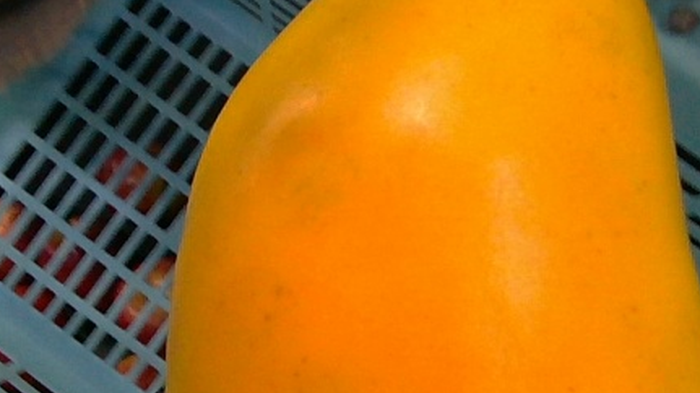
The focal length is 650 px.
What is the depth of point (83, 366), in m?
0.33
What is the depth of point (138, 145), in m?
0.34
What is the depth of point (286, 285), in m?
0.06
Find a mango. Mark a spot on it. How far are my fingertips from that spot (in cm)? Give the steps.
Where the fingertips would meet: at (403, 357), depth ≈ 10.0 cm
Mango: at (444, 371), depth ≈ 5.9 cm
Forward = object depth − fingertip depth = 5.9 − 10.0 = -4.1 cm
Right of the fingertips ≈ 0.0 cm
Down from the fingertips ≈ -0.8 cm
Total distance = √(forward² + right² + down²) = √((-4.1)² + 0.0² + (-0.8)²) = 4.2 cm
